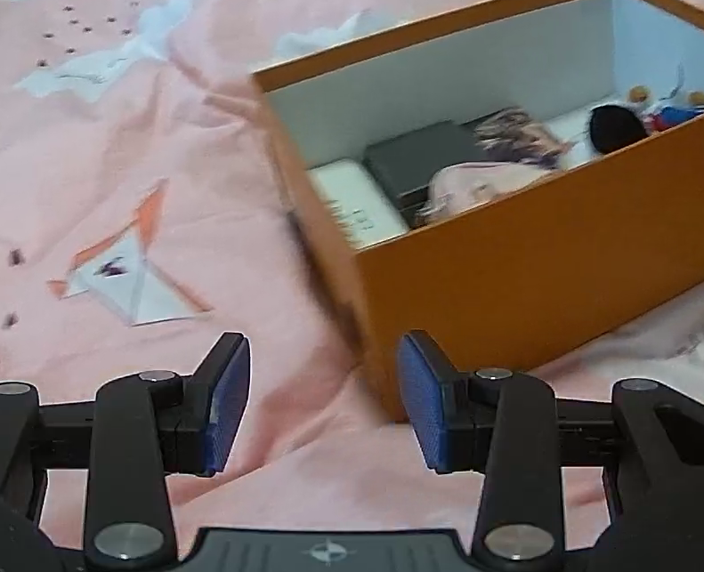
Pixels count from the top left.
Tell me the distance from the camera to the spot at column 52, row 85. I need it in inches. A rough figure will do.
24 in
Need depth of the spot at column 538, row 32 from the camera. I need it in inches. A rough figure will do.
18 in
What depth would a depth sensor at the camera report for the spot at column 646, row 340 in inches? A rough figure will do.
14 in
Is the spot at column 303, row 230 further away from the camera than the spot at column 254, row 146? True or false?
false
